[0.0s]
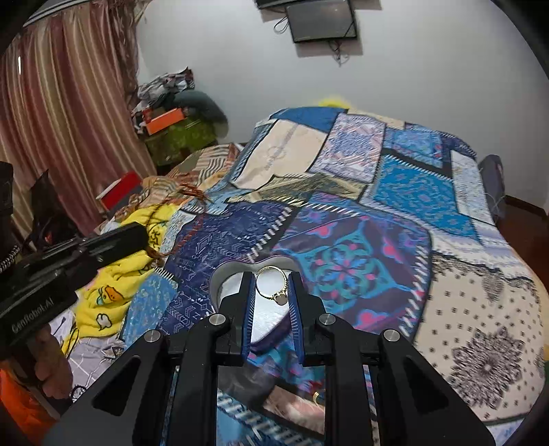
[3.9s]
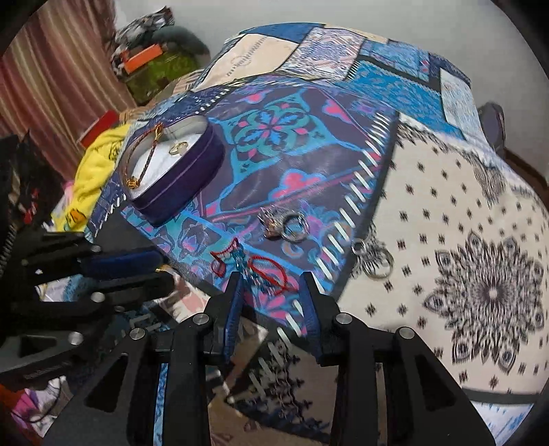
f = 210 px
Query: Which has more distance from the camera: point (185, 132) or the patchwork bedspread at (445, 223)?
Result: point (185, 132)
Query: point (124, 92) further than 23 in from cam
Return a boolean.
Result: true
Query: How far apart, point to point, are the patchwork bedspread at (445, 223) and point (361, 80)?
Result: approximately 15.7 in
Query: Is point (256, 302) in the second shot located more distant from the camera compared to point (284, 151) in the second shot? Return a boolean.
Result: false
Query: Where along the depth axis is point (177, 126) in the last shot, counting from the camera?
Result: approximately 6.9 in
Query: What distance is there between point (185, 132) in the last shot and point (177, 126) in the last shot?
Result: approximately 0.5 in
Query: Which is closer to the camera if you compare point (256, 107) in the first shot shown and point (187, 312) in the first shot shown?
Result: point (187, 312) in the first shot shown
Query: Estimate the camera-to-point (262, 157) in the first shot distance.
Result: approximately 21.9 in
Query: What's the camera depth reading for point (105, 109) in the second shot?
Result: approximately 44.7 in
